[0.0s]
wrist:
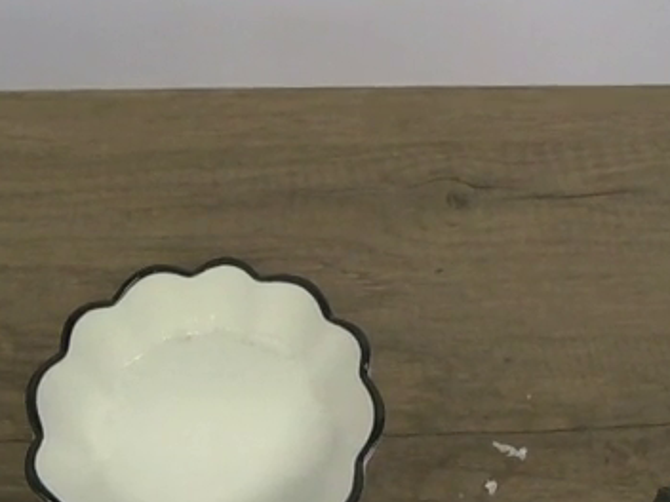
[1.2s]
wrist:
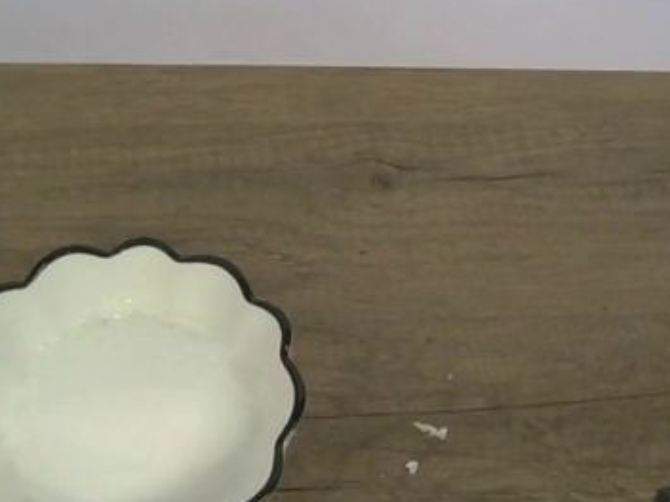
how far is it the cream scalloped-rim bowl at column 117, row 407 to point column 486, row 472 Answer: Approx. 6 in.
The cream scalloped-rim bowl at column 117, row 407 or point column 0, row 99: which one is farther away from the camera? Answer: Point column 0, row 99.
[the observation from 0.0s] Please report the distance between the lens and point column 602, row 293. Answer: Approx. 15 in.
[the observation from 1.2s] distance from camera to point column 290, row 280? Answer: Approx. 15 in.
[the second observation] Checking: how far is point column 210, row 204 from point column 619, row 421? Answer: Approx. 9 in.
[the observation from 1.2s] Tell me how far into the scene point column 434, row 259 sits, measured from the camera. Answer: Approx. 15 in.
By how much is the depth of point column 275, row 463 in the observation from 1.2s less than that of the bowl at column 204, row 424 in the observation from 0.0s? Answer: 2 in.
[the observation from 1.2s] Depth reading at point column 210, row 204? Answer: Approx. 15 in.
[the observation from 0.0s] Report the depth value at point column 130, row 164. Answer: Approx. 17 in.
